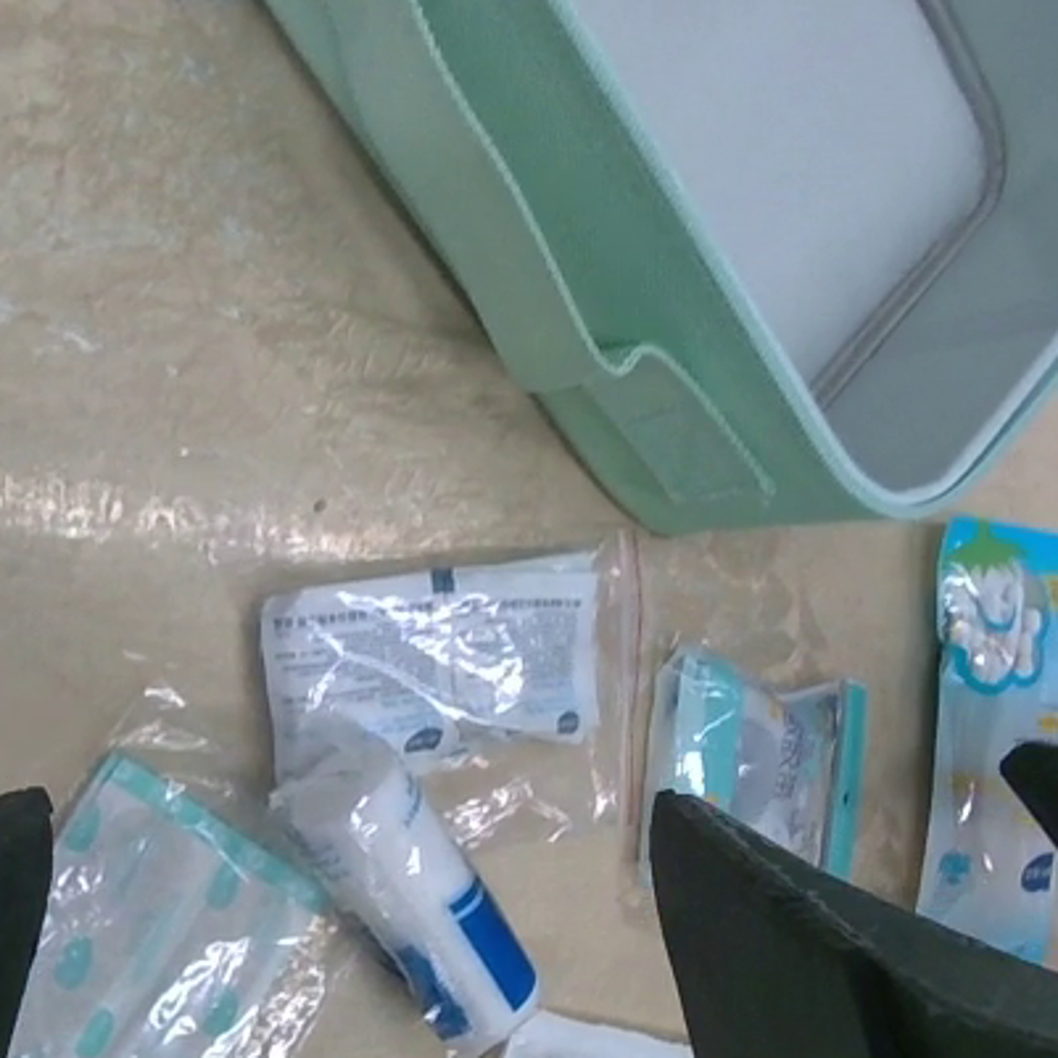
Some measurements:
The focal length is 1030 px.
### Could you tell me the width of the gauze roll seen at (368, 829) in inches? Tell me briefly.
roughly 1.1 inches

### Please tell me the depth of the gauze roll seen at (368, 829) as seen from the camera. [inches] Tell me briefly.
Around 9.2 inches.

